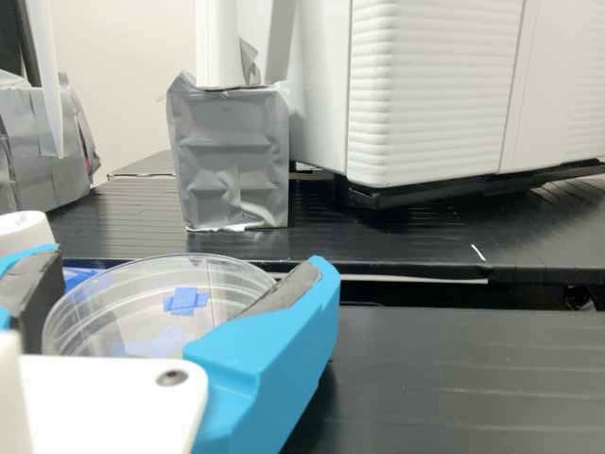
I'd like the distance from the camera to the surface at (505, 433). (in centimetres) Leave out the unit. 13.0
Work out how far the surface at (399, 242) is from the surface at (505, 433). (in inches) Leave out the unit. 7.5
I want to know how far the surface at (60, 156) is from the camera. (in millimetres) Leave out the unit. 336
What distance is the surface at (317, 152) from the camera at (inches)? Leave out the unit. 14.9
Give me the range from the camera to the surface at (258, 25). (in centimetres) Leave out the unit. 44.3
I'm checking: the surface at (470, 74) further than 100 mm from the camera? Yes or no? Yes.
